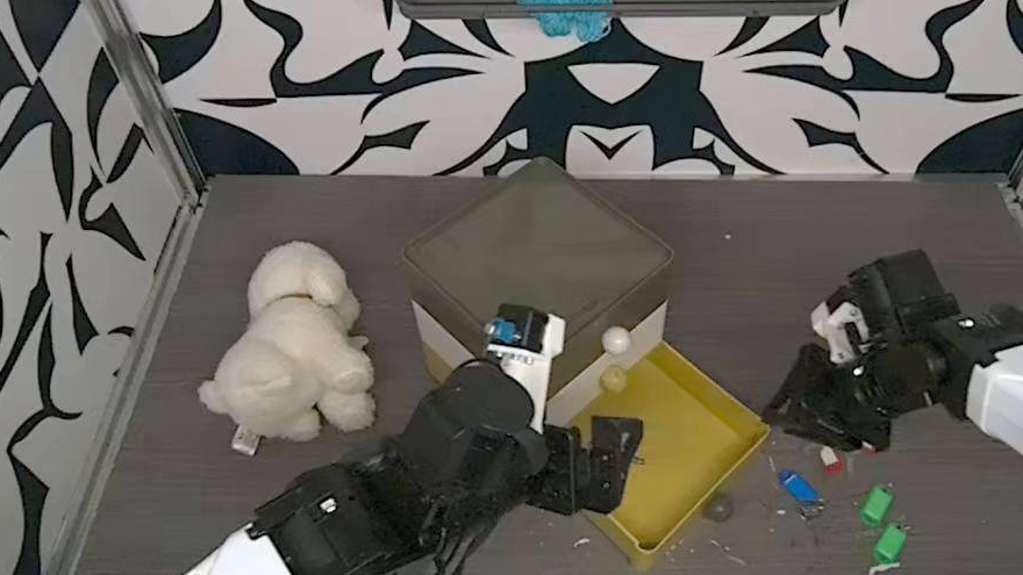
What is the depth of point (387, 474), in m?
0.540
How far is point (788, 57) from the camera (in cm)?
113.1
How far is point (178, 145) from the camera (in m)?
1.186
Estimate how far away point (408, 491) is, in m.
0.527
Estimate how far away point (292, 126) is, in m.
1.194
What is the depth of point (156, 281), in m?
1.178
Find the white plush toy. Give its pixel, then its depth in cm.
(302, 352), 92.4 cm
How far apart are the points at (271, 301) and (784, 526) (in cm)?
60.5
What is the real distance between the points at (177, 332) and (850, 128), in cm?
92.1
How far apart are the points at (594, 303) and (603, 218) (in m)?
0.116
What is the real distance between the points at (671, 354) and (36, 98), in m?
0.724
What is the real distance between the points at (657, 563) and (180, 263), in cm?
72.8
